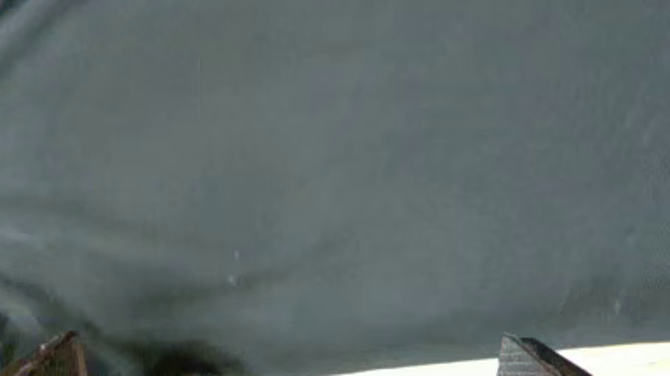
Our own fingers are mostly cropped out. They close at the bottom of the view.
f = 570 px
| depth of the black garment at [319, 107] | 29 cm |
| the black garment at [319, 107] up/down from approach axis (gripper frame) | down by 3 cm |
